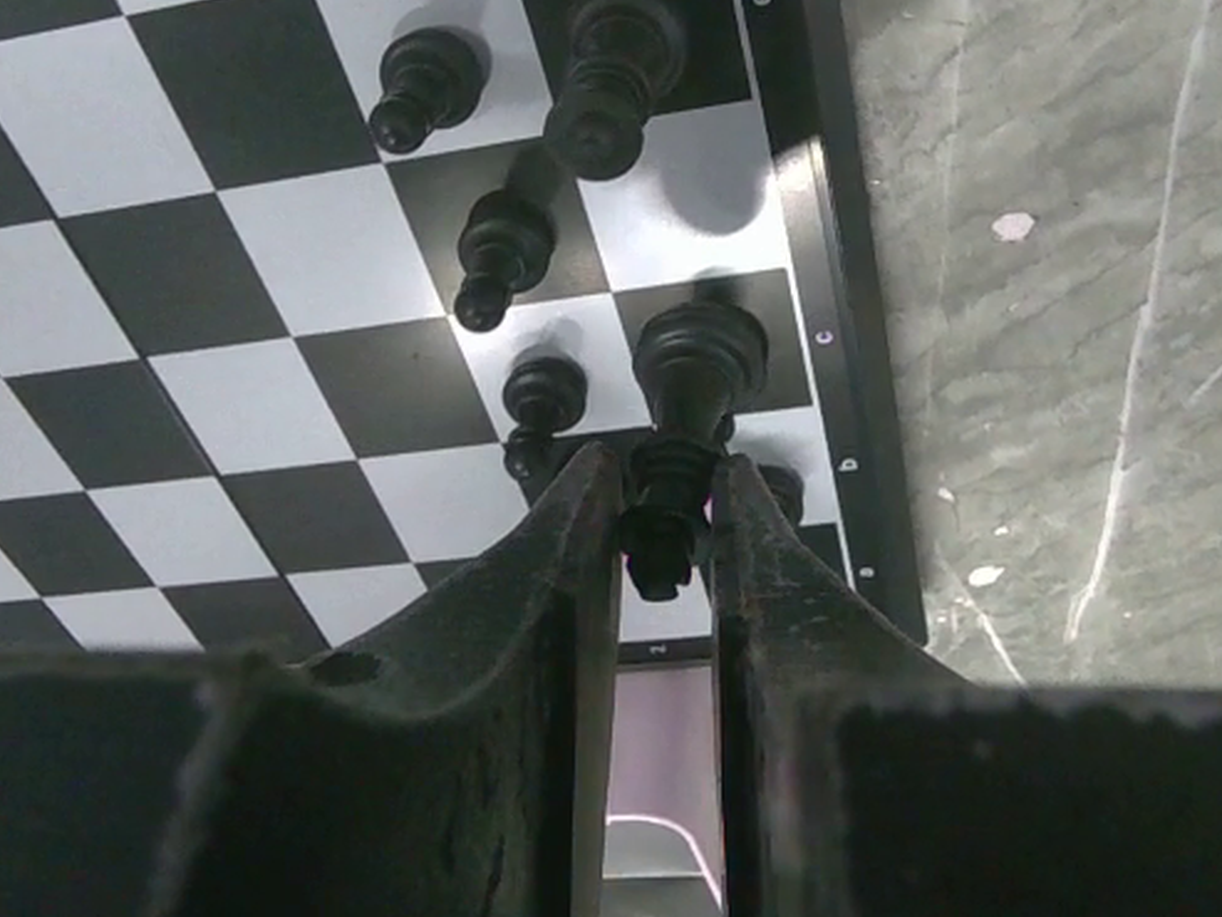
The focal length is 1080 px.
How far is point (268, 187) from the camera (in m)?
0.184
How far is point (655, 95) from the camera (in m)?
0.161
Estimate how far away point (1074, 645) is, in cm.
26.6
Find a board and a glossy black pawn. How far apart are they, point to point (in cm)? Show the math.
Board: pixel (90, 405), depth ≈ 21.7 cm
Glossy black pawn: pixel (432, 70), depth ≈ 16.2 cm
Difference in the image plane ≈ 10.1 cm
Depth difference = 21.7 - 16.2 = 5.5 cm
Total distance = sqrt(difference in the image plane^2 + depth difference^2) = sqrt(10.1^2 + 5.5^2) = 11.5 cm
